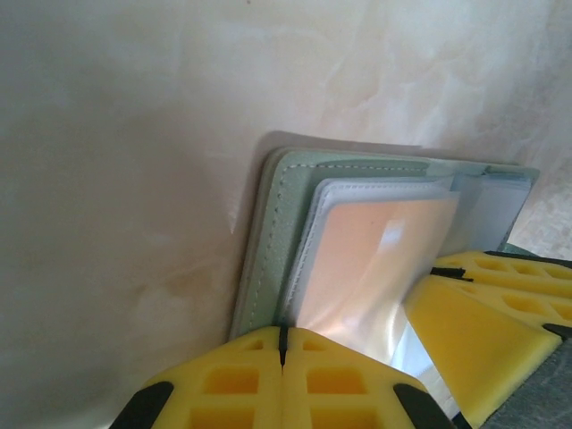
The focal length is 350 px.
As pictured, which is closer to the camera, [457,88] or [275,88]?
[275,88]

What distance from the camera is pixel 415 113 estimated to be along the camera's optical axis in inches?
3.75

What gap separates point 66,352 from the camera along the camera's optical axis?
0.064 metres

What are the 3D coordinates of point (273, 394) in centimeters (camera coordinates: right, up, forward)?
(-0.1, -3.1, 6.0)

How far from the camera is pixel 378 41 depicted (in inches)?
2.99

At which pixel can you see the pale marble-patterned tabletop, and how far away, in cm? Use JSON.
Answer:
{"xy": [108, 179], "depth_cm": 5.5}

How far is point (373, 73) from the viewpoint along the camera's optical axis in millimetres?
79

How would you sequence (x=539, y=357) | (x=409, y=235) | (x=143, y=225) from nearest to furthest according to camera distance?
(x=143, y=225), (x=539, y=357), (x=409, y=235)

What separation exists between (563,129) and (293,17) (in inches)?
7.23

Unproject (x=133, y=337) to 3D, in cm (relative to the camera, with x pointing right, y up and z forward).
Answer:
(-3.0, -2.5, 7.2)

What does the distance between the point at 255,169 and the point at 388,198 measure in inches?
1.62

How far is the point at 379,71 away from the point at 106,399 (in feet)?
0.308

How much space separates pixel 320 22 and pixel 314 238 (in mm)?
45

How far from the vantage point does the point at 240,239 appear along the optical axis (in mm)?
77

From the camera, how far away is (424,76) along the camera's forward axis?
0.091m

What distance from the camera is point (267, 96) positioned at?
0.215 feet

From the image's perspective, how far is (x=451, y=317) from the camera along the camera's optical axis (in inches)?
4.14
